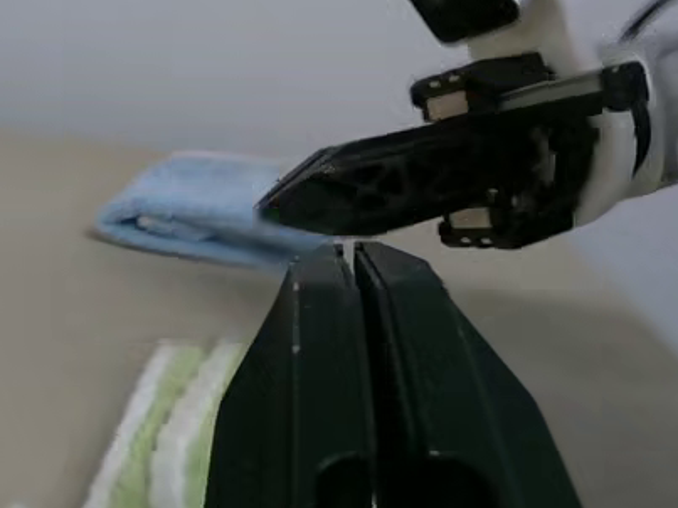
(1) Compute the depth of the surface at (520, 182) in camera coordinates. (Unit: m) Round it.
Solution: Approximately 0.22 m.
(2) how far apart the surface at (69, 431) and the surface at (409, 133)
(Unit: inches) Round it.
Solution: Just about 6 in.
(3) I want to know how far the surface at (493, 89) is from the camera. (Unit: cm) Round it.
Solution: Approximately 20 cm.
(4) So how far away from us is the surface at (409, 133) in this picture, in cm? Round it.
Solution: Somewhere near 20 cm.
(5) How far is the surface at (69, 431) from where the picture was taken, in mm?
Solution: Depth: 230 mm.
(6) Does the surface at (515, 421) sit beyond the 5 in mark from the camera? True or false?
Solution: False.
